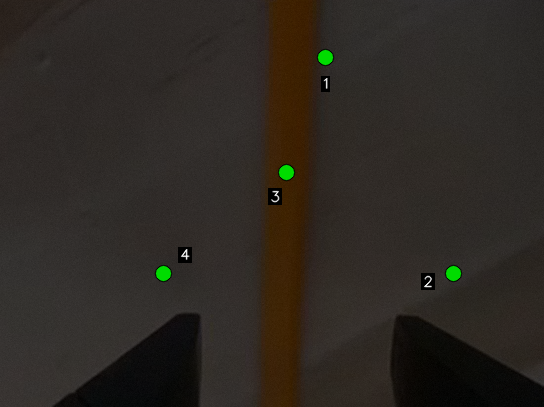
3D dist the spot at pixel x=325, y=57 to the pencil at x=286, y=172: 0.8 inches
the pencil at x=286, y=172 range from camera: 4.4 inches
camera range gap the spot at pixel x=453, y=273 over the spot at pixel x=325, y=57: 0.8 inches
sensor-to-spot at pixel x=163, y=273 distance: 4.7 inches
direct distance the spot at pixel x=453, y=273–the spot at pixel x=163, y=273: 2.3 inches
